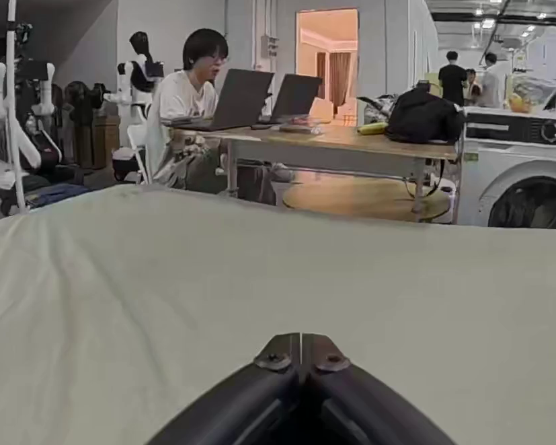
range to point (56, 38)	4615 millimetres
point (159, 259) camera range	699 millimetres
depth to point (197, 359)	434 millimetres
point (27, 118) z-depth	2492 millimetres
